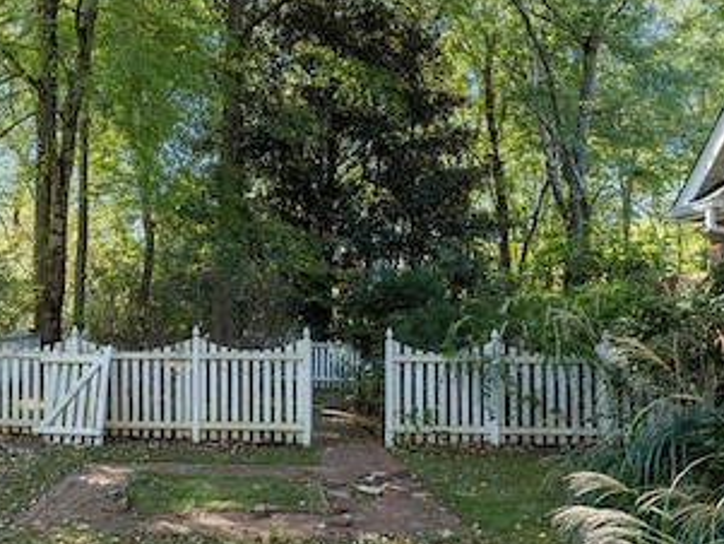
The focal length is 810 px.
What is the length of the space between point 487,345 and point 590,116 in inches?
402

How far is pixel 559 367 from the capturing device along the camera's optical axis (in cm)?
1064

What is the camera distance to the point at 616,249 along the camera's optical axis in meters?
15.8

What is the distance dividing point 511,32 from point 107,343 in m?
13.9

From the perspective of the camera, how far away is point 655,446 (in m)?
6.50

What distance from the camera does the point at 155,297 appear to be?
1221 cm

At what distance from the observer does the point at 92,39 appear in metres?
11.6

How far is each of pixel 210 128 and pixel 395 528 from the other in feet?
29.6

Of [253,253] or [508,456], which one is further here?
[253,253]

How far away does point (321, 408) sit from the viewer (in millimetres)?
14314

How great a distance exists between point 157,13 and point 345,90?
670 cm

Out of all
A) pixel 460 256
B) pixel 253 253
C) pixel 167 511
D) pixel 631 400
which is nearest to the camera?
pixel 167 511

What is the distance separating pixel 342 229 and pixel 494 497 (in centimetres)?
1087

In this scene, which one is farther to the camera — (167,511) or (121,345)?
(121,345)

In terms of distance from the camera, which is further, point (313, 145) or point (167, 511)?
point (313, 145)

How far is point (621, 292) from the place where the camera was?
10216 millimetres

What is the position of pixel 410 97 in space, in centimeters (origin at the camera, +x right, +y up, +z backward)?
(98, 383, -1837)

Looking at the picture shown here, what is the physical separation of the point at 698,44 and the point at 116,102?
16653mm

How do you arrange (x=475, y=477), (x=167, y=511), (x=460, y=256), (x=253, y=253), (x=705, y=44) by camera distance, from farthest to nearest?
(x=705, y=44)
(x=460, y=256)
(x=253, y=253)
(x=475, y=477)
(x=167, y=511)

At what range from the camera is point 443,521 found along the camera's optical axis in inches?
266

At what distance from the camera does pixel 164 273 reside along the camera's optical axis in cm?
1285

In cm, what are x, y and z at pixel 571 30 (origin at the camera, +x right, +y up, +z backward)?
(436, 517, -1849)

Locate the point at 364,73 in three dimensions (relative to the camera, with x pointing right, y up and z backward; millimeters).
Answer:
(-15, 4122, -17219)
